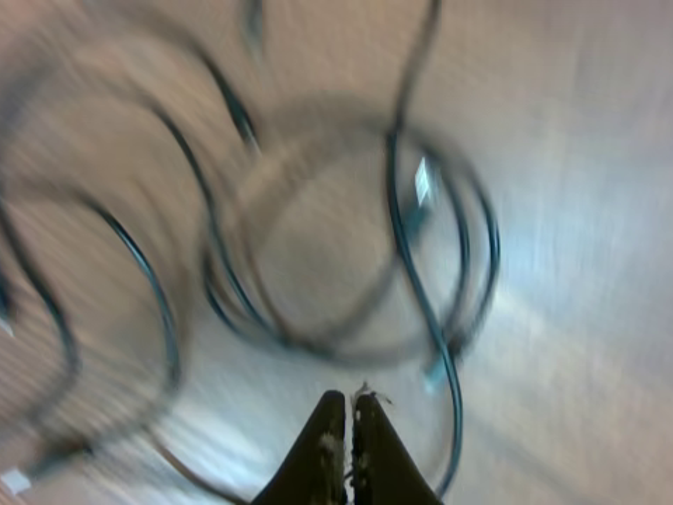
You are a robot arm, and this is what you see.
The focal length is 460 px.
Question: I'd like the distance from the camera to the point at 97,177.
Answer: Depth: 27.8 cm.

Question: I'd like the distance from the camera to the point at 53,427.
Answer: Depth: 29.0 cm.

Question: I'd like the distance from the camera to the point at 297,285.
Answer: Depth: 26.8 cm.

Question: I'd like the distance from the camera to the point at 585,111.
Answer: Depth: 24.5 cm.

